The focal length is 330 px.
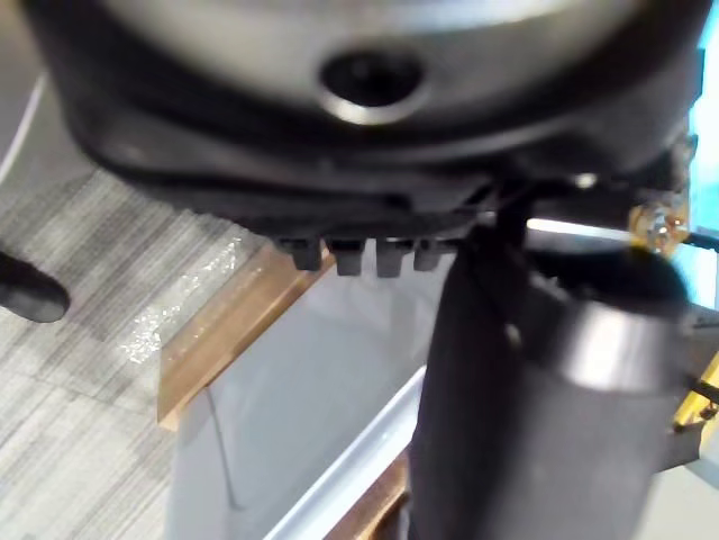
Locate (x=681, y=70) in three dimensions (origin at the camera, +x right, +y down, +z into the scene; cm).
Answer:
(3.5, -2.6, 3.8)

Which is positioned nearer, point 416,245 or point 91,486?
point 416,245

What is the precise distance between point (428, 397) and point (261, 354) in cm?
44.9

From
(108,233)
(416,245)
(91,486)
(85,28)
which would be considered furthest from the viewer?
(91,486)

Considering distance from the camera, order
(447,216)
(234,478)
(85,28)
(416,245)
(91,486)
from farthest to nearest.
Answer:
(91,486) > (234,478) > (416,245) > (447,216) > (85,28)

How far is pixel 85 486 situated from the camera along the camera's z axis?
2.469 feet

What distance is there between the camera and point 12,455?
0.650 m

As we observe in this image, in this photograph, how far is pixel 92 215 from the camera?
1.822 ft

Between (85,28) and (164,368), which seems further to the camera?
(164,368)

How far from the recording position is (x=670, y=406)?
0.045 m

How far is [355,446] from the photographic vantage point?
0.284 metres

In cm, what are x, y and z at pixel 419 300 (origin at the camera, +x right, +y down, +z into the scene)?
(4.3, 0.9, 34.7)

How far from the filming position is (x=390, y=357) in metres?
0.317

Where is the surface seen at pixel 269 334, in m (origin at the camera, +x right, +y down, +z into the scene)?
(-0.160, 0.062, 0.499)

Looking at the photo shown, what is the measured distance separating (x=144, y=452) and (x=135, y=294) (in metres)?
0.409

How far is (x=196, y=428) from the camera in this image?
46.0cm

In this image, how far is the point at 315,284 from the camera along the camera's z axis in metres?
0.516

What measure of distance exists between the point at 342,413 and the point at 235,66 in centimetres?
30.4

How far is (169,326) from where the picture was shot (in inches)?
27.11

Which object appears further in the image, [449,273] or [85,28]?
[449,273]

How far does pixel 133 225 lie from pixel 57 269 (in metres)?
0.138

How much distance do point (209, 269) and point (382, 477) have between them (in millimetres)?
550

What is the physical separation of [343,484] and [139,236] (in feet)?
1.860
